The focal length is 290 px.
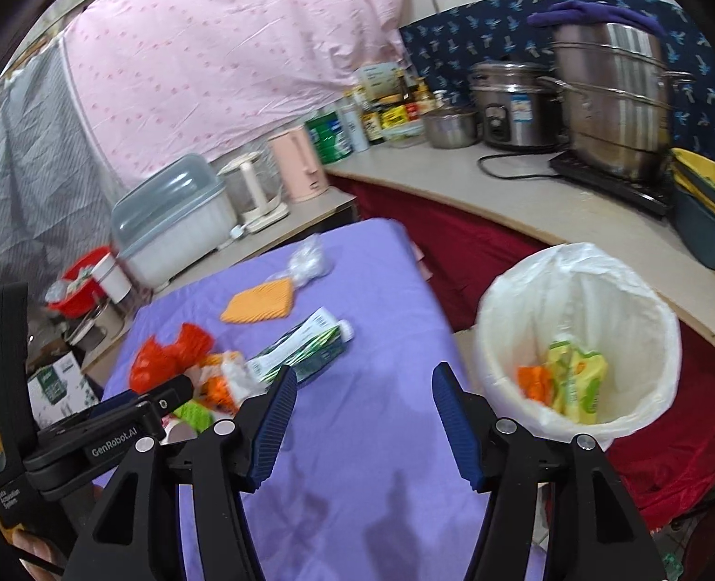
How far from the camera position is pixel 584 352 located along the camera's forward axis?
326mm

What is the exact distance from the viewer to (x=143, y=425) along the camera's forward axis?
0.329ft

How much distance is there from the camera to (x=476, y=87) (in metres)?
0.598

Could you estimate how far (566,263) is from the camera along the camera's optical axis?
30.8 centimetres

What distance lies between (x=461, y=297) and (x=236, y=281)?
2.037 ft

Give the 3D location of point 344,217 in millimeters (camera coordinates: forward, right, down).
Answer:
(829, -39, -215)

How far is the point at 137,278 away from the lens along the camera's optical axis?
696 mm

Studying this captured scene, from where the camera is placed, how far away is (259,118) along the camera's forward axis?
0.871 m

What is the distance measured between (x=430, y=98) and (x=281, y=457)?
1.217 m

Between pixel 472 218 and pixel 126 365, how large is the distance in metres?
0.800

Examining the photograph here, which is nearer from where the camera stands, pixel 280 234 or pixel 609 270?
pixel 609 270

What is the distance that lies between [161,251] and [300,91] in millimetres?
758

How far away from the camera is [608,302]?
283 mm

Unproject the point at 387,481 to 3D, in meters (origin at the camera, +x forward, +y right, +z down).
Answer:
(0.222, 0.027, 0.175)

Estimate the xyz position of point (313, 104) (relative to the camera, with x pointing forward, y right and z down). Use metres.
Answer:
(0.960, -0.179, -0.732)

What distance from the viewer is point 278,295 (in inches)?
17.93

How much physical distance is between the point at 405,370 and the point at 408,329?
0.201 ft

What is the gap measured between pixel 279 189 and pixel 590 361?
0.974 metres

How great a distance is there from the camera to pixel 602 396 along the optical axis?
0.947 ft

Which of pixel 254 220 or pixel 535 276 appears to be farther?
pixel 254 220

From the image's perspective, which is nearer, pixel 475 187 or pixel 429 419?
pixel 429 419

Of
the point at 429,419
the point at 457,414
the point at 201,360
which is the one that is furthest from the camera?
the point at 201,360

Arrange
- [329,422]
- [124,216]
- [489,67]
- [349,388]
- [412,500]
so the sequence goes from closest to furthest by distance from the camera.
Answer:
[412,500], [329,422], [349,388], [489,67], [124,216]
